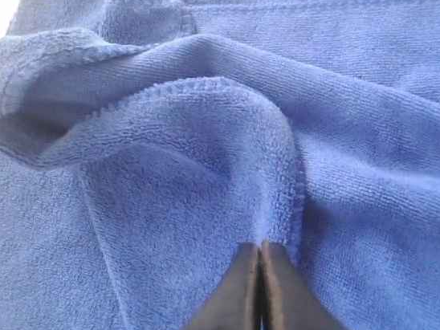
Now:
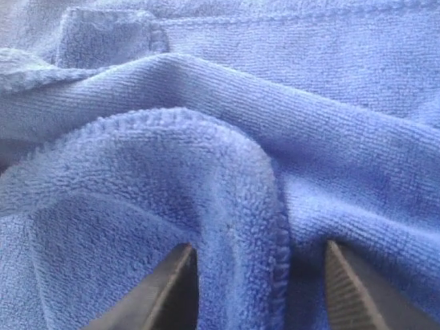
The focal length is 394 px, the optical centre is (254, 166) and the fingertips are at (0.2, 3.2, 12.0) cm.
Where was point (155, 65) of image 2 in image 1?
[194, 43]
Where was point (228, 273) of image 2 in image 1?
[254, 206]
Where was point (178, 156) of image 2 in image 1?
[217, 114]
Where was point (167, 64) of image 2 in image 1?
[203, 43]
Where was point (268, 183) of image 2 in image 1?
[288, 135]
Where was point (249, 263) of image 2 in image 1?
[275, 194]
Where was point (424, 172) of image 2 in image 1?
[404, 127]
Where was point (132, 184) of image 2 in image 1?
[181, 136]
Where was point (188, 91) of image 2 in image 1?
[219, 65]
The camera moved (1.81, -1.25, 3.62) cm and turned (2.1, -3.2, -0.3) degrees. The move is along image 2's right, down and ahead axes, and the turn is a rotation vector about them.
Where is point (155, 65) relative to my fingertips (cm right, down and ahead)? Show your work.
In image 1: (194, 43)
Lens distortion: small
Without the rotation = (194, 43) rotated by (-2.1, 3.2, 0.3) degrees = (217, 59)
Disparity in x = 217 − 155 = 62 px
Pixels from centre = 217 − 254 = -37 px
Depth = (focal length × move right − pixels from centre × move ahead) / disparity = (394 × 1.81 − (-37) × 3.62) / 62 = (713.14 − (-133.94)) / 62 = 847.08 / 62 = 13.7 cm
Right of the camera = (x − centre x) × depth / focal length = (155 − 254) × 13.7 / 394 = -3.4 cm
Down from the camera = (y − centre y) × depth / focal length = (65 − 166) × 13.7 / 394 = -3.5 cm
From the fingertips = (right, down, depth) − fingertips = (-3.4, -3.5, 13.7) − (0.2, 3.2, 12.0) = (-3.6, -6.7, 1.7) cm
Would closing now pinch that exact spot? no
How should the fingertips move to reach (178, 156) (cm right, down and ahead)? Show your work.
In image 1: (217, 114)
Lens distortion: small
Without the rotation = (217, 114) rotated by (-2.1, 3.2, 0.3) degrees = (239, 129)
Disparity in x = 239 − 178 = 61 px
Pixels from centre = 239 − 254 = -15 px
Depth = (focal length × move right − pixels from centre × move ahead) / disparity = (394 × 1.81 − (-15) × 3.62) / 61 = (713.14 − (-54.3)) / 61 = 767.44 / 61 = 12.6 cm
Right of the camera = (x − centre x) × depth / focal length = (178 − 254) × 12.6 / 394 = -2.4 cm
Down from the camera = (y − centre y) × depth / focal length = (156 − 166) × 12.6 / 394 = -0.3 cm
From the fingertips = (right, down, depth) − fingertips = (-2.4, -0.3, 12.6) − (0.2, 3.2, 12.0) = (-2.6, -3.5, 0.6) cm
Would closing now pinch that exact spot? no
